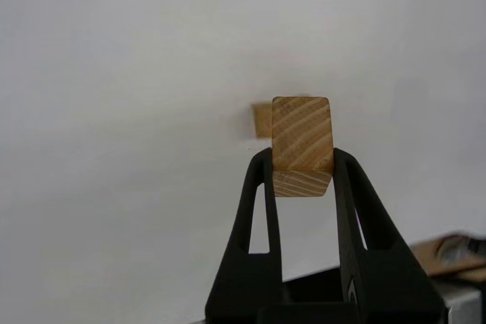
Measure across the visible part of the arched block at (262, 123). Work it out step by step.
Actual size: about 3.7 cm
Opposite edges: (260, 103), (265, 138)
Apparent size = sqrt((265 - 260)^2 + (138 - 103)^2) = 35 px
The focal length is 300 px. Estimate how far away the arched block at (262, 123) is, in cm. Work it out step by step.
Distance from the camera = focal length * actual size / apparent size = 300 * 3.7 / 35 = 31.7 cm
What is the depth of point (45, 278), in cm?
33.6
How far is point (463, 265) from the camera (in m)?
0.443
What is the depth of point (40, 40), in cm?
26.8
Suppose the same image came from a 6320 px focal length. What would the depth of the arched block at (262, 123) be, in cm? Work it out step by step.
Distance from the camera = focal length * actual size / apparent size = 6320 * 3.7 / 35 = 668.1 cm
